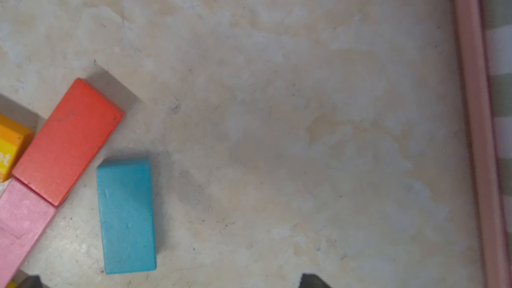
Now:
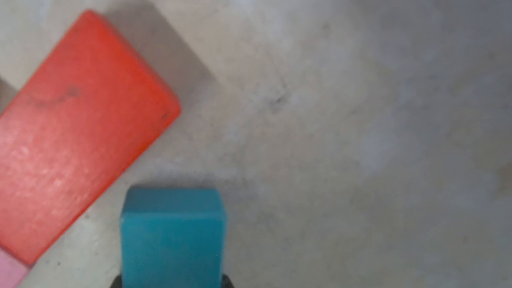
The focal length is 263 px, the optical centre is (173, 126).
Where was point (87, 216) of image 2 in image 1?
[85, 184]
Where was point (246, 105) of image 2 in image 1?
[160, 112]
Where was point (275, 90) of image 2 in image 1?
[173, 102]
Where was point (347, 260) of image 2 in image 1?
[239, 195]
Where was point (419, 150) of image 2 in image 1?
[257, 124]
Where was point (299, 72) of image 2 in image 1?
[183, 92]
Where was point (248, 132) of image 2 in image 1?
[164, 126]
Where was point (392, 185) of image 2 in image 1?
[249, 145]
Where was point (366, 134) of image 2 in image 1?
[226, 118]
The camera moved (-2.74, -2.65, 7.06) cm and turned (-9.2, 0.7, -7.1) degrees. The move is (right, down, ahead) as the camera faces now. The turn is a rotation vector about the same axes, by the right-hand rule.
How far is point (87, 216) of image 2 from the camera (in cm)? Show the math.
In image 1: (85, 184)
Lens distortion: small, but non-square pixels can throw off triangulation
Estimated depth ≈ 8.4 cm
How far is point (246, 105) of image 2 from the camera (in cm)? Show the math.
In image 1: (160, 112)
Lens distortion: small
Without the rotation = (160, 112) rotated by (9.2, -0.7, 7.1) degrees = (161, 67)
Parallax in x = 161 - 246 = -85 px
Pixels from centre = 161 - 173 = -12 px
Depth = (focal length × move right - pixels from centre × move ahead) / parallax = (263 × (-2.74) - (-12) × 7.06) / (-85) = (-720.62 - (-84.72)) / (-85) = -635.9 / (-85) = 7.5 cm
